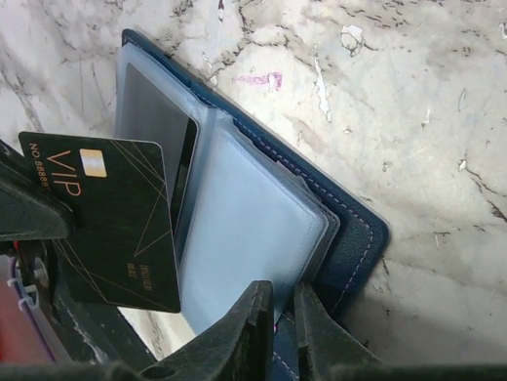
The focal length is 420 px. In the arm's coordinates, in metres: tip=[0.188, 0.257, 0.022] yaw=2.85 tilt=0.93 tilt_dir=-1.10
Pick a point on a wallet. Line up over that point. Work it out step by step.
Wallet: pixel (306, 222)
Spot straight below the gripper: (305, 282)
Error right in the image ≈ 0.012 m
Error up in the image ≈ 0.027 m
Image right, in the arm's axes = (cos(yaw), sin(yaw)) = (cos(2.85), sin(2.85)) = (-0.958, 0.287)
Image up, in the arm's axes = (-sin(yaw), cos(yaw)) = (-0.287, -0.958)
Move = error right × image right + error up × image up = 0.012 × (-0.958, 0.287) + 0.027 × (-0.287, -0.958) = (-0.019, -0.022) m
Target = tip + move = (0.188, 0.257) + (-0.019, -0.022) = (0.169, 0.235) m
Length of the move = √((-0.019)² + (-0.022)²) = 0.029 m
Lined up to begin with (within 0.02 m)? 0.029 ≥ 0.02, so no
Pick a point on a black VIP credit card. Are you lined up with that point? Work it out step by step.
Black VIP credit card: pixel (102, 173)
Spot straight below the gripper: (305, 282)
Error right in the image ≈ -0.066 m
Error up in the image ≈ 0.040 m
Image right, in the arm's axes = (cos(yaw), sin(yaw)) = (cos(2.85), sin(2.85)) = (-0.958, 0.287)
Image up, in the arm's axes = (-sin(yaw), cos(yaw)) = (-0.287, -0.958)
Move = error right × image right + error up × image up = -0.066 × (-0.958, 0.287) + 0.040 × (-0.287, -0.958) = (0.052, -0.057) m
Target = tip + move = (0.188, 0.257) + (0.052, -0.057) = (0.240, 0.200) m
Length of the move = √(0.052² + (-0.057)²) = 0.077 m
Lined up (within 0.02 m)? 0.077 ≥ 0.02, so no
